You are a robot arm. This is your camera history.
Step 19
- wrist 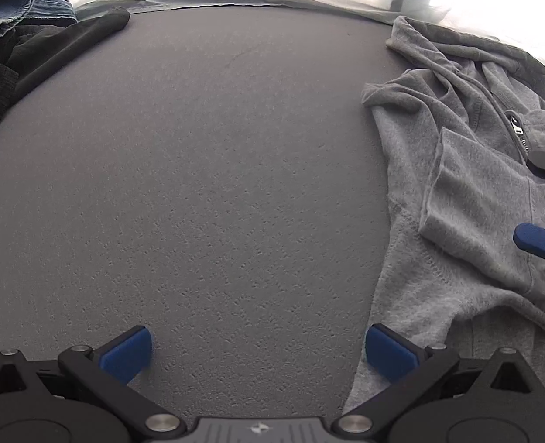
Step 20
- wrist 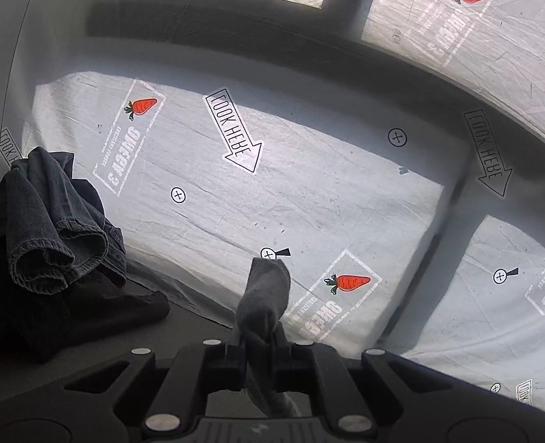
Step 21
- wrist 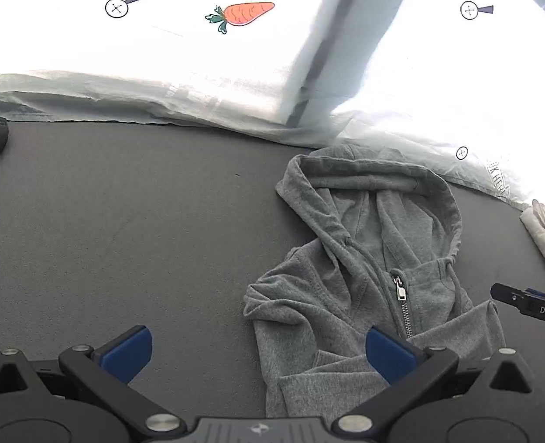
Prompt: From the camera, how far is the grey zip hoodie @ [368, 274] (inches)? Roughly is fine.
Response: About 11 in.

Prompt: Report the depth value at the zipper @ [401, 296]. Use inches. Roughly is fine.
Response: About 12 in.

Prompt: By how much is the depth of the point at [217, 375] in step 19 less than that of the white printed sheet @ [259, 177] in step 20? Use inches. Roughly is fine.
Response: 15 in.

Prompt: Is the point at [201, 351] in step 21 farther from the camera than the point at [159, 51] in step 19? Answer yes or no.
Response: No.

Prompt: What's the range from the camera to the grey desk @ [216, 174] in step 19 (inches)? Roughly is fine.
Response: About 8 in.

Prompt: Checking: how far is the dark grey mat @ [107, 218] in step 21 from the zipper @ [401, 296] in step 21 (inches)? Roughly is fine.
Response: About 11 in.

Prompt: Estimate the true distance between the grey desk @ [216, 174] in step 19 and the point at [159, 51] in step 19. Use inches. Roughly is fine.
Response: About 8 in.

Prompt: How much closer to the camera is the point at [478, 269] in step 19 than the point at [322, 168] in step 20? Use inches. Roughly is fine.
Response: 13 in.

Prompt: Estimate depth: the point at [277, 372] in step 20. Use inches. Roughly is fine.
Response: About 4 in.

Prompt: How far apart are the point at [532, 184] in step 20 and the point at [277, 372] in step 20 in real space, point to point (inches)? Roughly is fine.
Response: About 21 in.

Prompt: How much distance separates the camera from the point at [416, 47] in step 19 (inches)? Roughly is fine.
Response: About 11 in.

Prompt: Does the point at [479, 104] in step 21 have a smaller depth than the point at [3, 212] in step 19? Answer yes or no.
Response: No.

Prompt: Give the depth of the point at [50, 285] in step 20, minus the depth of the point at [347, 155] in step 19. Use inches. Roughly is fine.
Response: 5 in.

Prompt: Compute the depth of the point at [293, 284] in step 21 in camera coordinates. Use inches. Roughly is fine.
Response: About 11 in.

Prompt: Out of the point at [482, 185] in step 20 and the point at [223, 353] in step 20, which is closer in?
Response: The point at [223, 353] in step 20.

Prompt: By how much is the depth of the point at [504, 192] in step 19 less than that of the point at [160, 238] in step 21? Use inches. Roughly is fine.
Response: 4 in.

